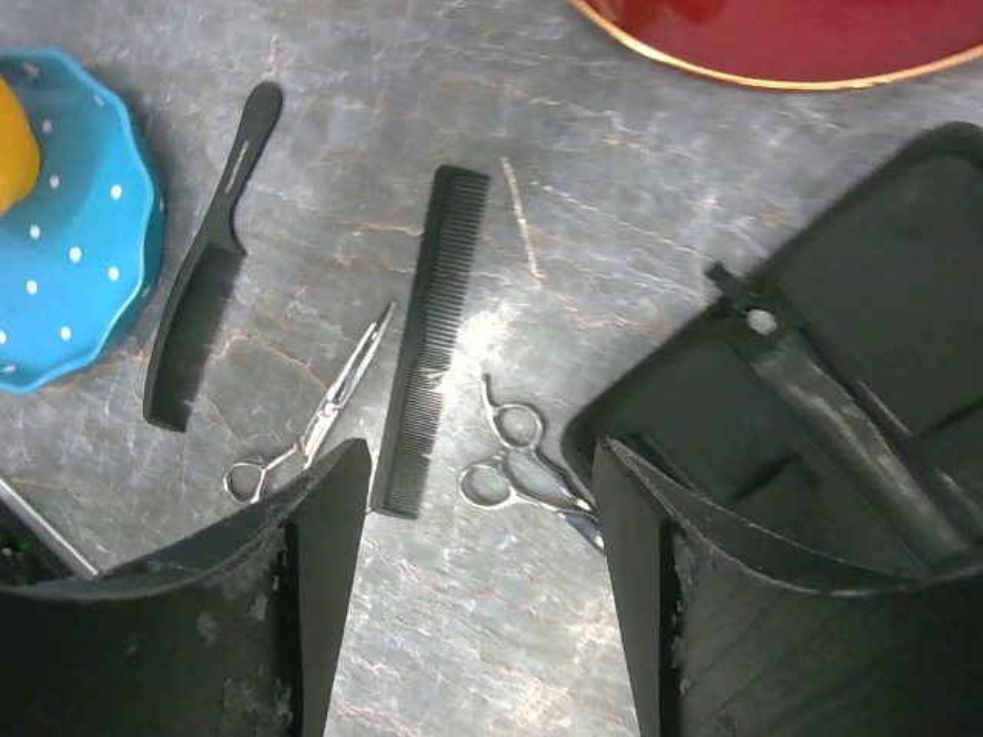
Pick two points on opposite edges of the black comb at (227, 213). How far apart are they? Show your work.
True span ≈ 20.6 cm
Opposite edges: (156, 423), (273, 82)
Span in the image = √((273 - 156)² + (423 - 82)²) = 361 px
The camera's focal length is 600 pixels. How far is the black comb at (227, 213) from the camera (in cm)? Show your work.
Depth = focal length · true span / span in the image = 600 · 20.6 / 361 = 34.2 cm
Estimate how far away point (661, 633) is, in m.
0.10
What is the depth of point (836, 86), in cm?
24.5
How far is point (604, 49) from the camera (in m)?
0.29
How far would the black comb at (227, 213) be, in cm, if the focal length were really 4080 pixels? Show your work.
Depth = focal length · true span / span in the image = 4080 · 20.6 / 361 = 232.8 cm
